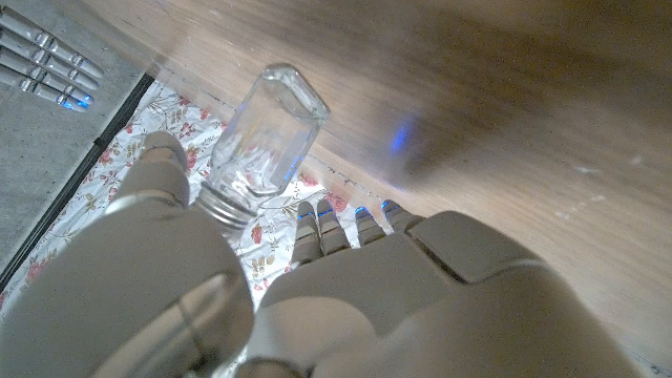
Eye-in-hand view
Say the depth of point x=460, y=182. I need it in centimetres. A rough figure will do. 13 centimetres
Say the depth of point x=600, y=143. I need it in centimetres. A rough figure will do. 6 centimetres
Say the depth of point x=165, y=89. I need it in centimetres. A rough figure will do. 75 centimetres
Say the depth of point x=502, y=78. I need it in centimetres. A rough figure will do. 6 centimetres
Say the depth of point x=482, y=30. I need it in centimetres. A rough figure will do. 6 centimetres
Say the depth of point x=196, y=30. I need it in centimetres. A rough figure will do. 17 centimetres
